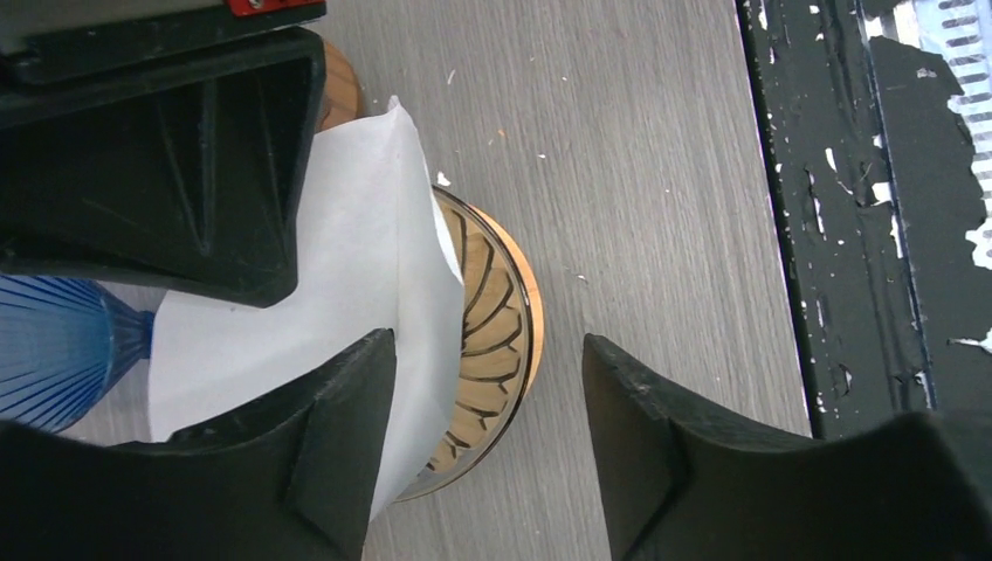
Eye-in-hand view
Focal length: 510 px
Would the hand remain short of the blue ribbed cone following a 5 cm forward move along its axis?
yes

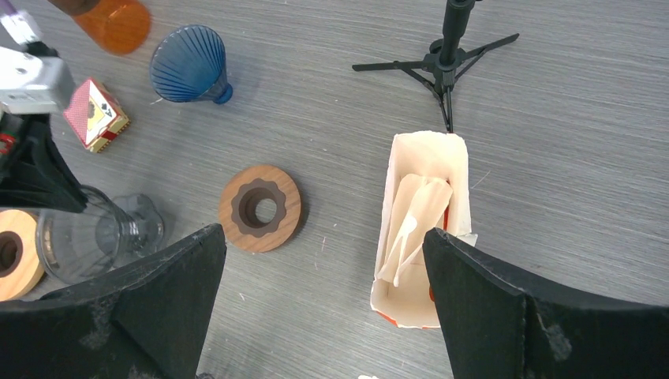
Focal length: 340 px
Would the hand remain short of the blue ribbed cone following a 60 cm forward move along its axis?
no

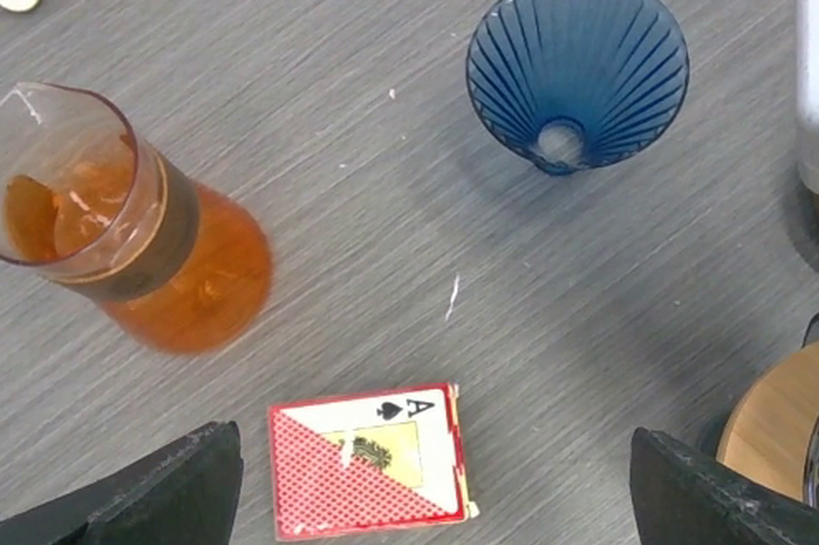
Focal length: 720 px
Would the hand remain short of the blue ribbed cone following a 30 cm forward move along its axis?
no

